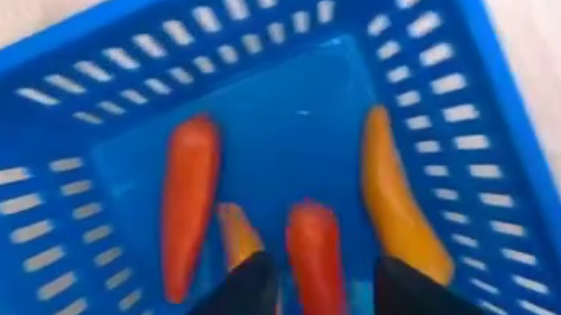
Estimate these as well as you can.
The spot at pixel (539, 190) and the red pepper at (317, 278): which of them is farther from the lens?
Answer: The red pepper at (317, 278).
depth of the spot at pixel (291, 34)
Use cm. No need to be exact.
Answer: About 14 cm.
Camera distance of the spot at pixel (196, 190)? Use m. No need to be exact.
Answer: About 0.14 m.
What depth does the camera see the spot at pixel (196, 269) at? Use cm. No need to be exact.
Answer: About 15 cm.
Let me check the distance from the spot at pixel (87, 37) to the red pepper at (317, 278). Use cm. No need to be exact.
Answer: About 8 cm.
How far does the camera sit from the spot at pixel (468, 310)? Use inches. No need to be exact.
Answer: About 3 in.
